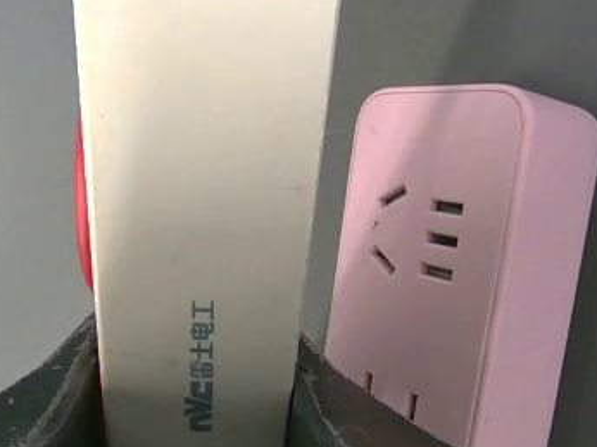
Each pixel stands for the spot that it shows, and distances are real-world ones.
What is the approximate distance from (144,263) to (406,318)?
0.072 meters

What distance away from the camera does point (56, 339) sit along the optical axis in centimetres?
26.9

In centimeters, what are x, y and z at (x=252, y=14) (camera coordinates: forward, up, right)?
(7.0, 2.1, -0.5)

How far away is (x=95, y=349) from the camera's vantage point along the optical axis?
11.4 cm

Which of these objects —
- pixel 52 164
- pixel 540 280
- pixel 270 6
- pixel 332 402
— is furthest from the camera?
pixel 52 164

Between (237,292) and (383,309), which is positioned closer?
(237,292)

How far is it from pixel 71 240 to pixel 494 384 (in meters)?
0.186

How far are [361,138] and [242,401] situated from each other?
0.250 feet

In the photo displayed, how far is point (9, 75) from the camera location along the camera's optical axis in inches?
11.57

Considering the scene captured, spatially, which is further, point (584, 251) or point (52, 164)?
point (52, 164)

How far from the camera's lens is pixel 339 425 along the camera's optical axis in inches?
3.47

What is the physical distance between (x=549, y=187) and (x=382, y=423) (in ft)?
0.202

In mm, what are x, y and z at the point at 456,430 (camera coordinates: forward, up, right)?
(131, -39, 29)

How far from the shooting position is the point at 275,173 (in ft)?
0.259

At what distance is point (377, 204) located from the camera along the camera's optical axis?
149 mm

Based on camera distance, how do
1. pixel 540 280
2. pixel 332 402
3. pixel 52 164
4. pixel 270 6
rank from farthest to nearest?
pixel 52 164 > pixel 540 280 > pixel 332 402 > pixel 270 6

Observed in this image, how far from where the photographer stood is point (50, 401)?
0.090m

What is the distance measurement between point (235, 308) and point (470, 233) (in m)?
0.059

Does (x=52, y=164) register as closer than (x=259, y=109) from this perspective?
No

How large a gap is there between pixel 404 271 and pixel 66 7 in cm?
19.6

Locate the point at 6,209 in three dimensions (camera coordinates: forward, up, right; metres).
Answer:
(0.294, 0.006, -0.133)

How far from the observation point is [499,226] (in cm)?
12.7

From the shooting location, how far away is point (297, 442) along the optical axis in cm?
9.8
